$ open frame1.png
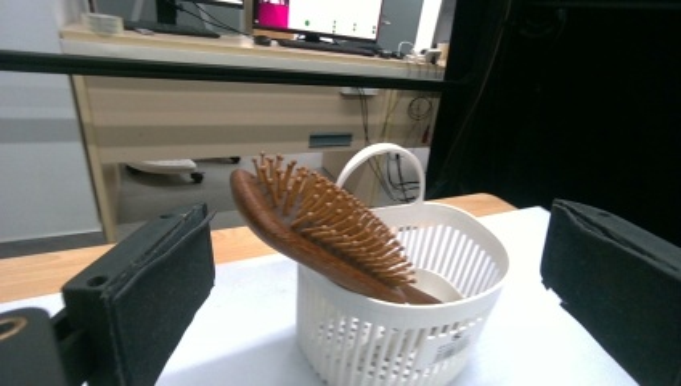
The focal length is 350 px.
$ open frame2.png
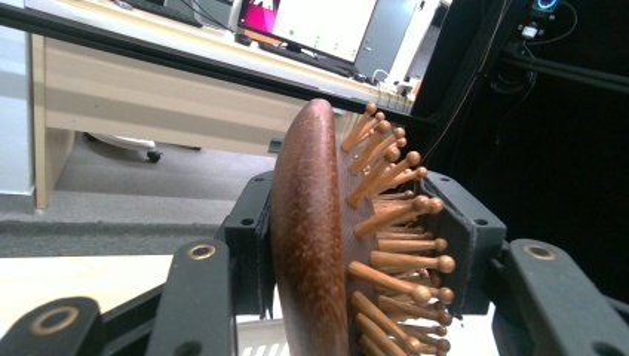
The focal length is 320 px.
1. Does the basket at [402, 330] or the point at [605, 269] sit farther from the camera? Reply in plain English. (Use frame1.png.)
The basket at [402, 330] lies farther out.
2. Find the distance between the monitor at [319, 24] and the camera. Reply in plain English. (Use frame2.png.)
Close to 1.52 m.
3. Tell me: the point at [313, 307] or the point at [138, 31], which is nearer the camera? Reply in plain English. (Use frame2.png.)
the point at [313, 307]
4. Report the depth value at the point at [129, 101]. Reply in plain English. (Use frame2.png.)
Estimated at 1.10 m.
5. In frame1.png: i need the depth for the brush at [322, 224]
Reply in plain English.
About 0.17 m.
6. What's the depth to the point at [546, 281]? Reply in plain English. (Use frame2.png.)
Its depth is about 0.06 m.
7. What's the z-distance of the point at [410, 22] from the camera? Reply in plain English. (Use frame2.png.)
The depth is 4.82 m.
